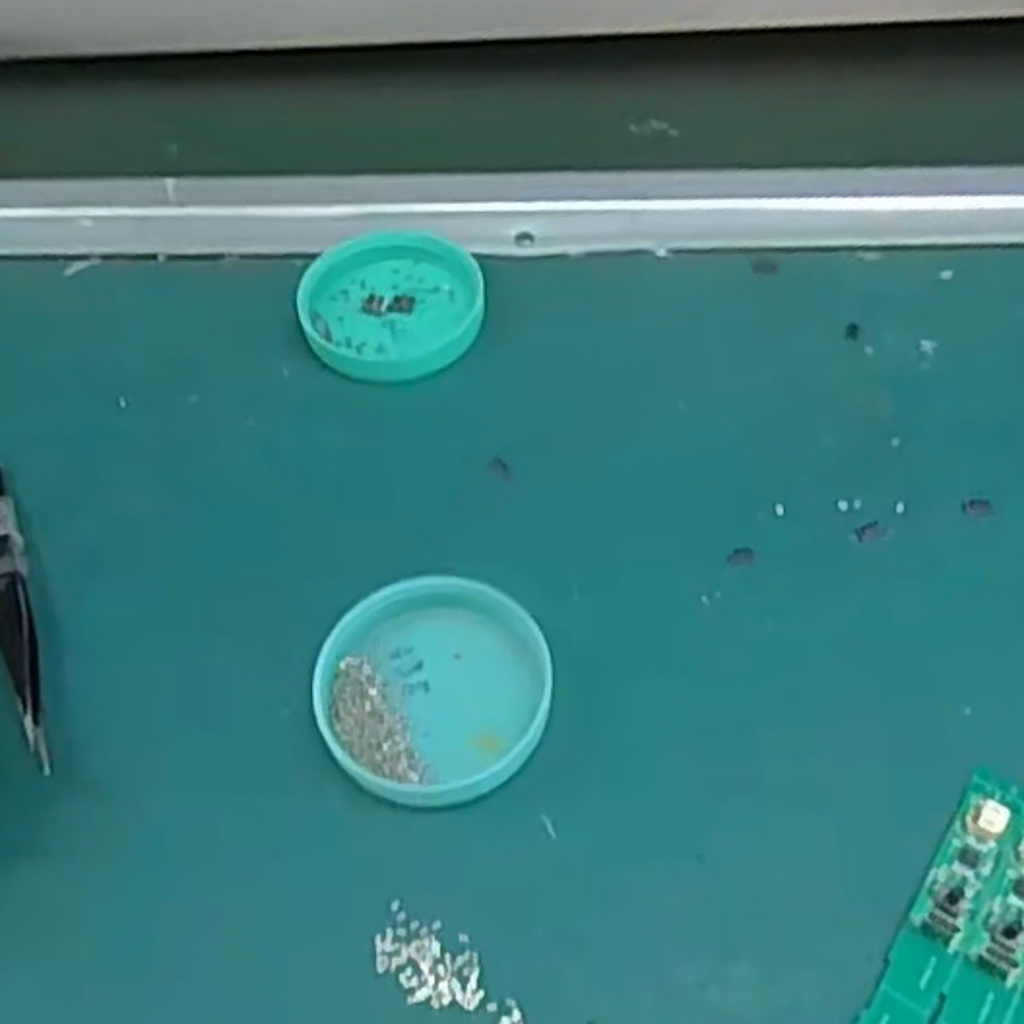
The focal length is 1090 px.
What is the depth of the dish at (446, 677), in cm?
30.4
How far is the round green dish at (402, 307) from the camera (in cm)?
40.4
